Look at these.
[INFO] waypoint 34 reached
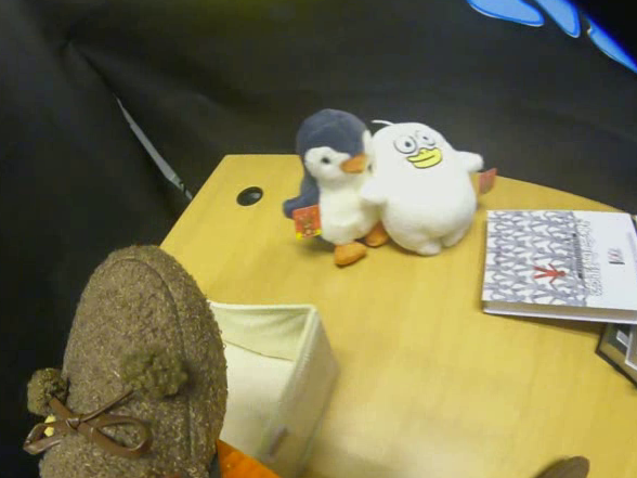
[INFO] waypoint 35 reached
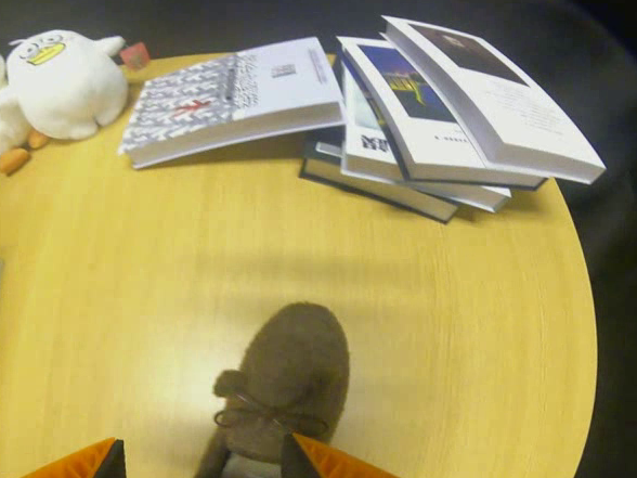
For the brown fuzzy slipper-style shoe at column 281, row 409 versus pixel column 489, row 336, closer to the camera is the brown fuzzy slipper-style shoe at column 281, row 409.
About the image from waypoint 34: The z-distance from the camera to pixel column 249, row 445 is 34.2 cm.
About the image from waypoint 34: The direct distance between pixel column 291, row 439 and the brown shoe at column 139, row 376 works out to 22.9 cm.
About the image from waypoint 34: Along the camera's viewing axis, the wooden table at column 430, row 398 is 36.2 cm out.
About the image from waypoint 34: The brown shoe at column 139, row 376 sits 9.7 cm from the camera.
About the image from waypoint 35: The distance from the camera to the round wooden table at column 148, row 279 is 30.6 cm.
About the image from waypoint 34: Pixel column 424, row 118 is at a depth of 57.1 cm.
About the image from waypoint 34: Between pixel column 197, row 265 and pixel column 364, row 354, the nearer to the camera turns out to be pixel column 364, row 354.
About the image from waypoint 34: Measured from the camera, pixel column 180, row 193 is 107.7 cm away.
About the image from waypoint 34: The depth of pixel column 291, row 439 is 26.7 cm.
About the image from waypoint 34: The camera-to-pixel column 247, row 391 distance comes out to 39.5 cm.
